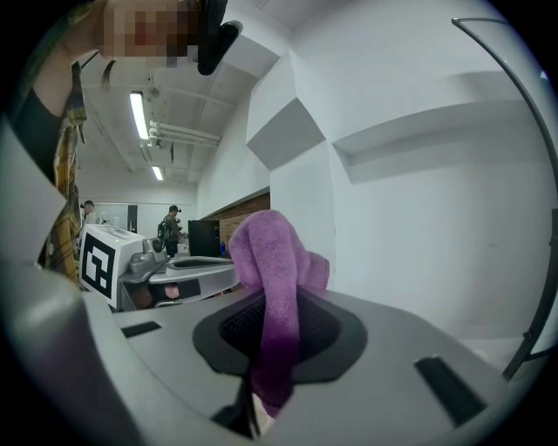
> Depth of the cloth at 274,287 from the viewer in cm? Return JSON.
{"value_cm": 8.5}
> Given the surface at 256,315 and the surface at 354,270, return the one farther from the camera. Return JSON.
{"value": "surface at 354,270"}
> Depth estimate for the surface at 280,172, please. Answer in cm. Return JSON.
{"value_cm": 70.4}
> How far is the surface at 290,159 from me, looking through this camera in cm? Return JSON.
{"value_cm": 63.4}
> Distance of the surface at 204,154 from camera < 600 cm? Return JSON.
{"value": true}
